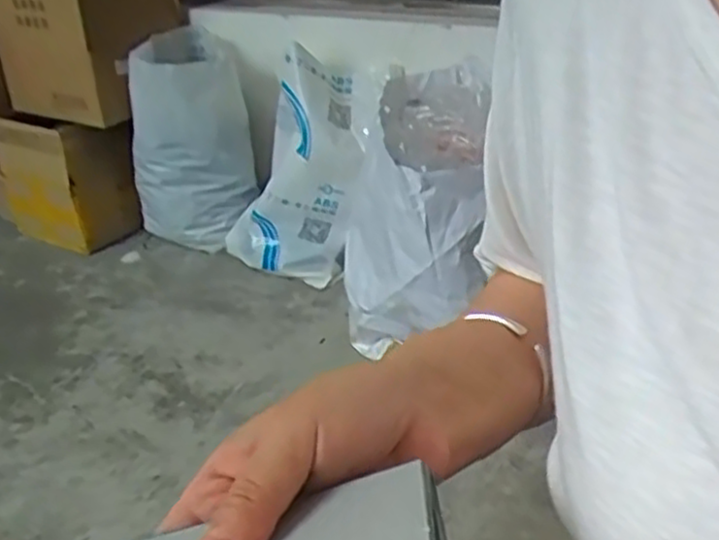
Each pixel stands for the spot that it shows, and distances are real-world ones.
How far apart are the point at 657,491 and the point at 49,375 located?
149.0 centimetres

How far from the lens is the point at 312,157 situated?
5.655ft

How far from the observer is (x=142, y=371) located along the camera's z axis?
1.551 metres

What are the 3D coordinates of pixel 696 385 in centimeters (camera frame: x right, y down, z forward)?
(9.0, 3.1, 20.6)

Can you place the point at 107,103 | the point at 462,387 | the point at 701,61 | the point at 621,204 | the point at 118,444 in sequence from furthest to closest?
the point at 107,103
the point at 118,444
the point at 462,387
the point at 621,204
the point at 701,61

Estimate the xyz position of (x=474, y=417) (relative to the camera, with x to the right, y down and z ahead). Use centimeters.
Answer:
(4.8, 6.1, 32.1)

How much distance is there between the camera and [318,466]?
26.4 centimetres

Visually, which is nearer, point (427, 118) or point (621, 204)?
point (621, 204)

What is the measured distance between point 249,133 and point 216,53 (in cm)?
20.4

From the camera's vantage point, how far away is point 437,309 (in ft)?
4.315

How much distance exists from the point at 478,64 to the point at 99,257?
930 mm

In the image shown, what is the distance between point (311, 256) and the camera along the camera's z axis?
1.776 m

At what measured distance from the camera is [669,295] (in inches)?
8.44

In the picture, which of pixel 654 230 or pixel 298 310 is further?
pixel 298 310

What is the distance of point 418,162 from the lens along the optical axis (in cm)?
130.6

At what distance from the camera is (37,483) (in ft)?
4.268

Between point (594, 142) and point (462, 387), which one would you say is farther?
point (462, 387)

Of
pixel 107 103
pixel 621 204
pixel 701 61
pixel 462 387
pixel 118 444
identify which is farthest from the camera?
pixel 107 103

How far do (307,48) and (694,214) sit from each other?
155.6cm

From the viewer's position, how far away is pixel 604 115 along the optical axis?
9.32 inches

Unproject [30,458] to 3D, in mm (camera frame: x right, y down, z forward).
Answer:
(-594, 341, 1390)

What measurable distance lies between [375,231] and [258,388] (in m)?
0.398

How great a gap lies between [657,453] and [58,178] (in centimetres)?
187.6
